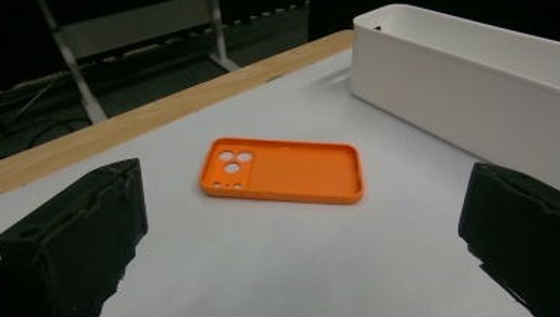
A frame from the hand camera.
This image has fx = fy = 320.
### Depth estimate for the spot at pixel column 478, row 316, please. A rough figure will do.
It's 8 in away.

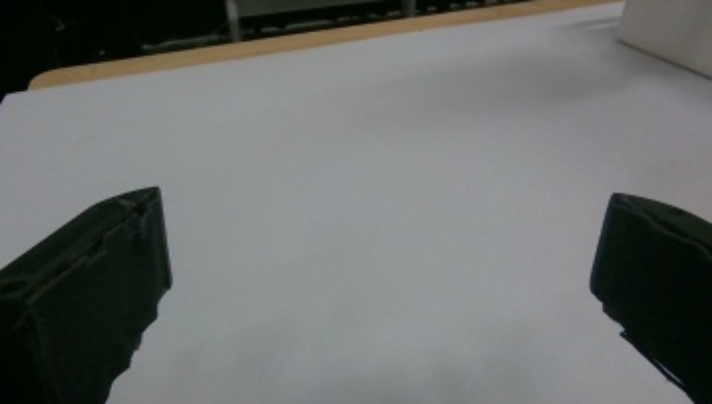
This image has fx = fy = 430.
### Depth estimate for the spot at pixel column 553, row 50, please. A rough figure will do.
It's 17 in away.

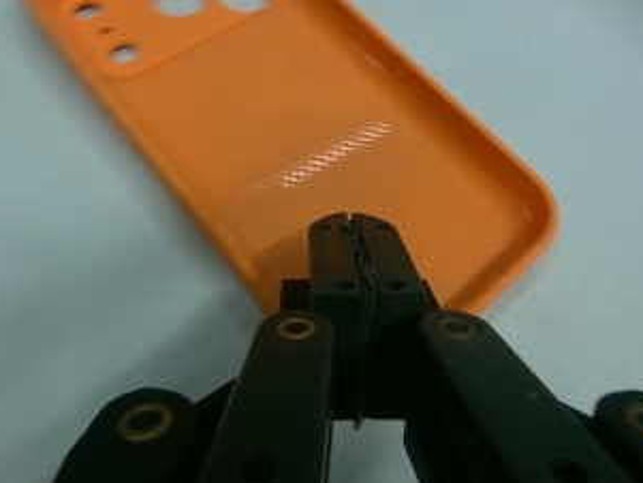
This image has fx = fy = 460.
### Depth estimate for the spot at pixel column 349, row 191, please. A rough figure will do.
It's 4 in away.

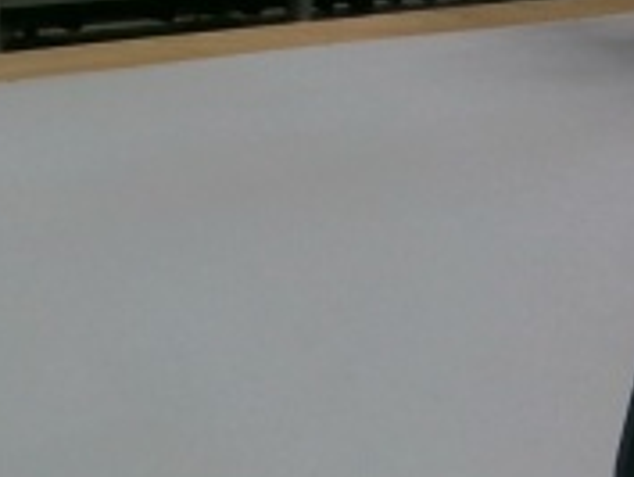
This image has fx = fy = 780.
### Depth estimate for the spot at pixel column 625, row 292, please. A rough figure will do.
It's 12 in away.

